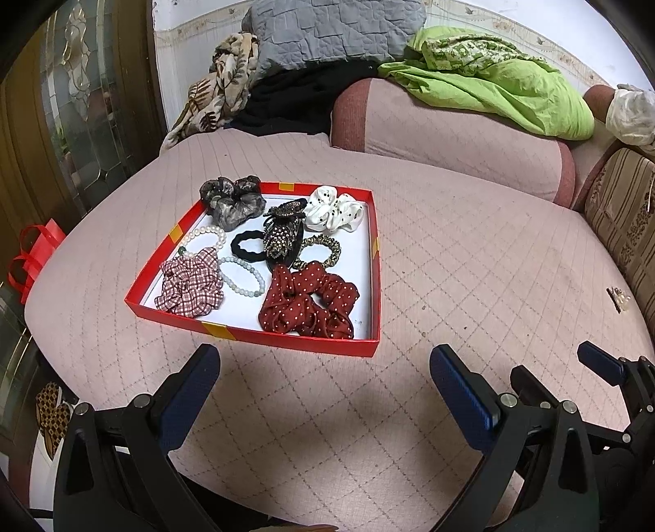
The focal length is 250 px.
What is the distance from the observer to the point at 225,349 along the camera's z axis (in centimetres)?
21.1

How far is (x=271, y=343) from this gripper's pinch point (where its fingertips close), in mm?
97

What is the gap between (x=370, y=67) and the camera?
1.842ft

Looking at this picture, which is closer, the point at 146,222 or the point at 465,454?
the point at 465,454

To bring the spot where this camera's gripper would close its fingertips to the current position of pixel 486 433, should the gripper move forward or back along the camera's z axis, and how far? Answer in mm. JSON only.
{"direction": "back", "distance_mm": 76}

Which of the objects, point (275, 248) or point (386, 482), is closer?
point (386, 482)

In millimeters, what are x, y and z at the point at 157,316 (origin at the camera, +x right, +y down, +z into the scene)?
(-171, 43, 212)

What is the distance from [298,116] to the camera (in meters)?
0.639

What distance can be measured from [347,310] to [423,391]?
99 millimetres

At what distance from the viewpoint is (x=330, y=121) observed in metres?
0.644

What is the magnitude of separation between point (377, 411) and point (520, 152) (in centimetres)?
73.8

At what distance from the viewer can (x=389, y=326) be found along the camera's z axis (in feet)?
0.781

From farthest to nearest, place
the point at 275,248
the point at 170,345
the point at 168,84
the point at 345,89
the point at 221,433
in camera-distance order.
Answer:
1. the point at 168,84
2. the point at 345,89
3. the point at 275,248
4. the point at 170,345
5. the point at 221,433

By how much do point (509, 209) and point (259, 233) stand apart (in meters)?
0.500

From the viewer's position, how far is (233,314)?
23.6 centimetres

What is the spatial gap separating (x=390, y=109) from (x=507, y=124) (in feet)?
1.128

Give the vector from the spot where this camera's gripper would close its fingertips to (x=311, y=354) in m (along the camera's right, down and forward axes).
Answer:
(-0.012, 0.036, 0.083)

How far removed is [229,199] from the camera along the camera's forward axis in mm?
315

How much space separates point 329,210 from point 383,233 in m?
0.087

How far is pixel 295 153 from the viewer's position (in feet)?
1.808

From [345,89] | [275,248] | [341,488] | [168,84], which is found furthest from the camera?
[168,84]

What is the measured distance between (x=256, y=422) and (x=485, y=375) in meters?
0.212

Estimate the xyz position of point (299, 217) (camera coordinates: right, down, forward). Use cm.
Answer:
(-3.0, -6.4, 28.1)

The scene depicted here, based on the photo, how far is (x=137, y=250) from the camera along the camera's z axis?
307mm

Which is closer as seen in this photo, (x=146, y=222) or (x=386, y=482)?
(x=386, y=482)

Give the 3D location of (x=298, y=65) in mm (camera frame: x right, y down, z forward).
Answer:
(-85, -644, 577)

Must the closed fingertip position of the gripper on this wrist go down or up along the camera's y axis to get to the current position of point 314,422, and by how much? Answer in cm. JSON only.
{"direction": "down", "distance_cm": 8.1}
